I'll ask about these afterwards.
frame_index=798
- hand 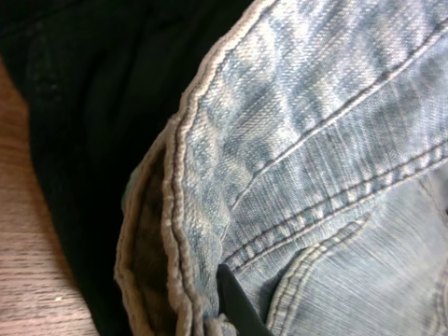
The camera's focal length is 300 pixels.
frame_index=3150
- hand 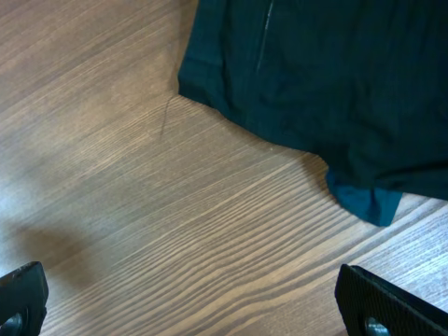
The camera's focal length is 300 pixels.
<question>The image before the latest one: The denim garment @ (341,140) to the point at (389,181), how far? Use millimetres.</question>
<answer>Around 36 mm.</answer>
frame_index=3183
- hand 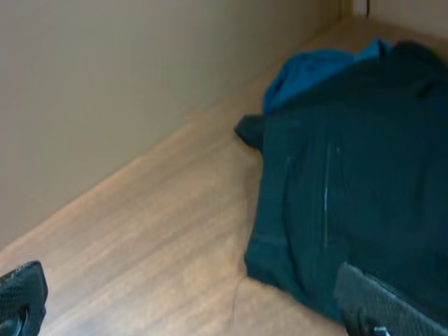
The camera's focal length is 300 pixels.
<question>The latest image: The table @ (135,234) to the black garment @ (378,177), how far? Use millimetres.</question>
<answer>Around 375 mm.</answer>
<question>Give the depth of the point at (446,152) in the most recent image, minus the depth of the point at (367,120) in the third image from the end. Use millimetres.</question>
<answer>164 mm.</answer>
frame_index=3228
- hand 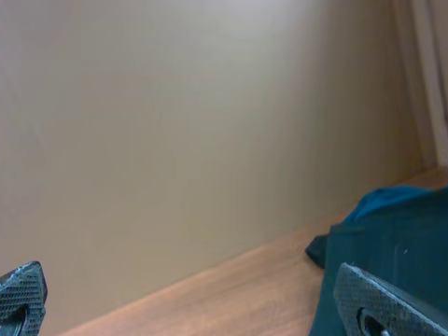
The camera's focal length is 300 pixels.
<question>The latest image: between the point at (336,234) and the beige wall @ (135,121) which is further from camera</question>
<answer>The beige wall @ (135,121).</answer>
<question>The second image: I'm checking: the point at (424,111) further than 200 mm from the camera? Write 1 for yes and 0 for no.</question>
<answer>1</answer>
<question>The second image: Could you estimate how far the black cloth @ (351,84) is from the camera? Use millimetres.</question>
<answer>Around 325 mm.</answer>
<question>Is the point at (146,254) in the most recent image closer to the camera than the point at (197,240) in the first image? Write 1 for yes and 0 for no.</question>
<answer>0</answer>
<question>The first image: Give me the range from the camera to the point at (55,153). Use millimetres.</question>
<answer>Around 110 mm.</answer>
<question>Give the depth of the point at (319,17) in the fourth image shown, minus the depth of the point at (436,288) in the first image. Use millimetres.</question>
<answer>368 mm.</answer>
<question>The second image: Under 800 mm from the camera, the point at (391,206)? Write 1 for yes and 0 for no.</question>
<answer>1</answer>
